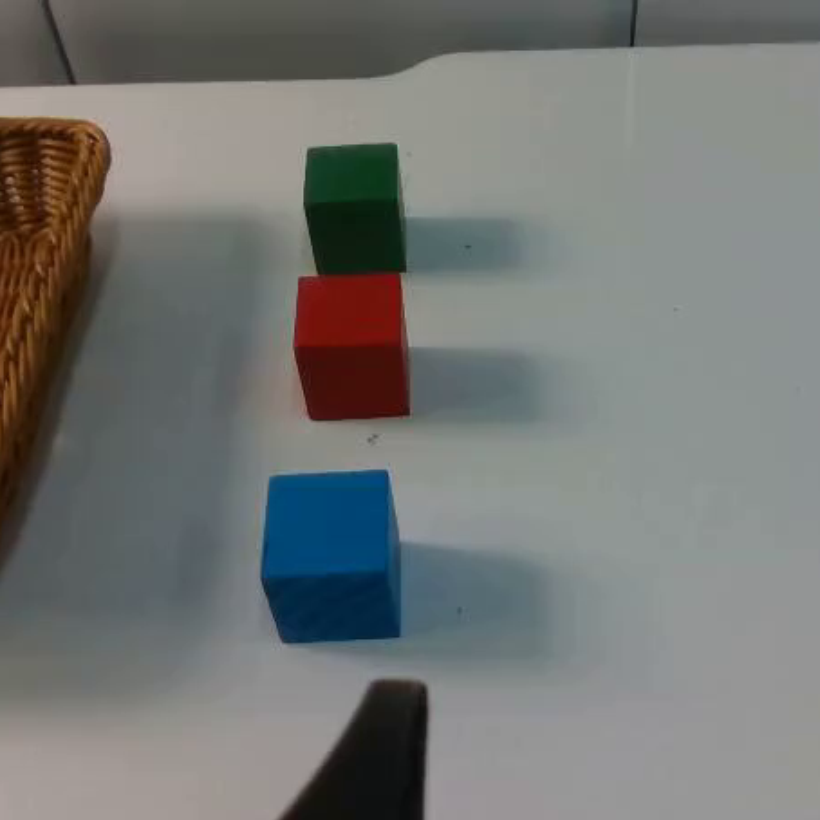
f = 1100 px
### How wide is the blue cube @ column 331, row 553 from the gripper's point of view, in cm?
Something like 5.0 cm.

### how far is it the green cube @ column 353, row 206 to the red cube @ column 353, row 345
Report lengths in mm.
Estimated: 109 mm.

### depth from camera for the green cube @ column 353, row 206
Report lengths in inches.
The green cube @ column 353, row 206 sits about 22.3 in away.

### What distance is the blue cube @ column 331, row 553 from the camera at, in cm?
41.6 cm from the camera.

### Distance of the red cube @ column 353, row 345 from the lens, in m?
It's roughly 0.493 m from the lens.

